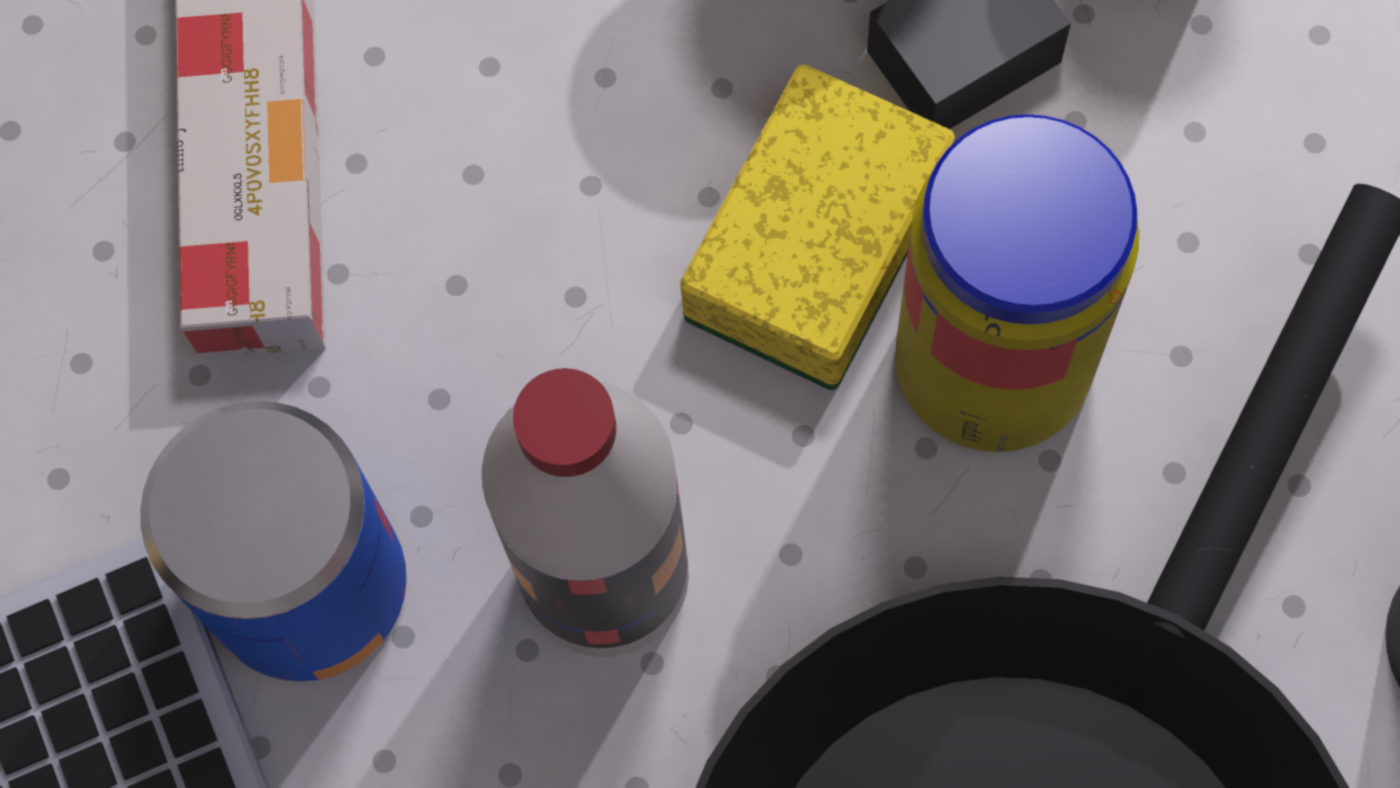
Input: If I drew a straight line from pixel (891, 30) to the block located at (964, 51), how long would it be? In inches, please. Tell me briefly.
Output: It comes to 1.1 inches.
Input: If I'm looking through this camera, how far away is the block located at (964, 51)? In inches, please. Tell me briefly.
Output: Roughly 38.3 inches from the viewpoint.
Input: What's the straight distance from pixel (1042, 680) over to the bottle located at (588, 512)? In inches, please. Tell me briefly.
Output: I'd say 8.6 inches.
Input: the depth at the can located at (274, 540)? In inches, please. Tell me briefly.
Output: 33.2 inches from the camera.
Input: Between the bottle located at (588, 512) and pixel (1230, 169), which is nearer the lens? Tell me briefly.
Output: It looks like the bottle located at (588, 512) is nearer.
